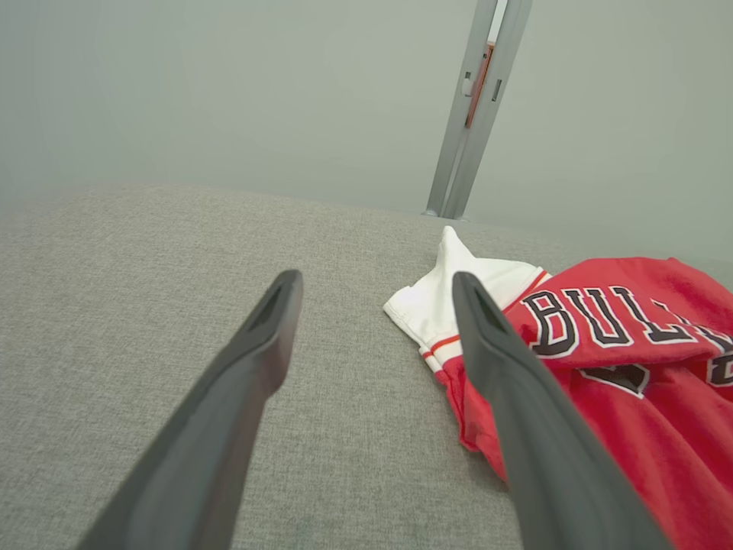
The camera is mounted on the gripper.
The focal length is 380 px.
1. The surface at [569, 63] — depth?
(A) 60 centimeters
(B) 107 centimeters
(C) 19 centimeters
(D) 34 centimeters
(A)
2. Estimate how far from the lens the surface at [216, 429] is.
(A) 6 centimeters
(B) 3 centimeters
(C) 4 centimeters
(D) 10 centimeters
(A)
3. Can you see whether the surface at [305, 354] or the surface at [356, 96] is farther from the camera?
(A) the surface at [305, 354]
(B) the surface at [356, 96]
(B)
